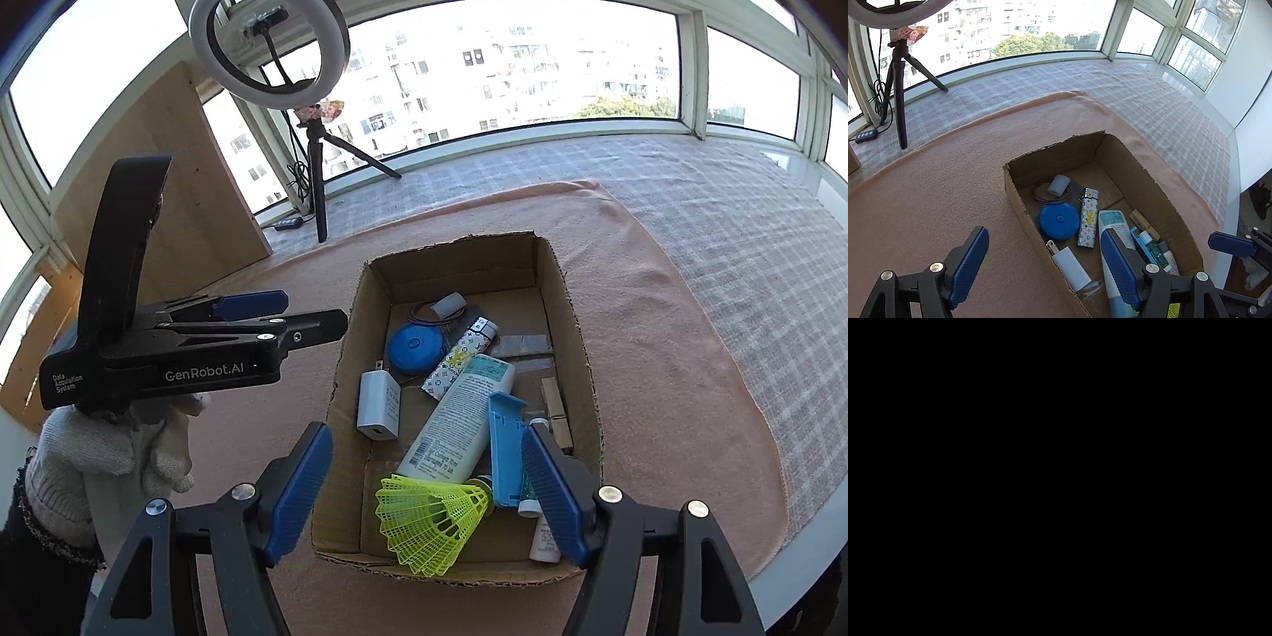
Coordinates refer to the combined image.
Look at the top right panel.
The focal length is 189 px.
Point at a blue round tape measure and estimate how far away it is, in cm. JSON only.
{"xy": [1058, 220], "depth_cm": 23.4}
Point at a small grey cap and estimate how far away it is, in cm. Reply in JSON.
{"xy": [1058, 184], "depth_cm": 26.7}
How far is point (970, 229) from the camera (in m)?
0.229
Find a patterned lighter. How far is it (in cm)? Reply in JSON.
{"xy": [1087, 218], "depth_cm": 24.5}
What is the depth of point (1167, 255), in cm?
22.2
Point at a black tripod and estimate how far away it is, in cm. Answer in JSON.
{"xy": [900, 92], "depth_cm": 23.8}
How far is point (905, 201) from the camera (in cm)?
23.0
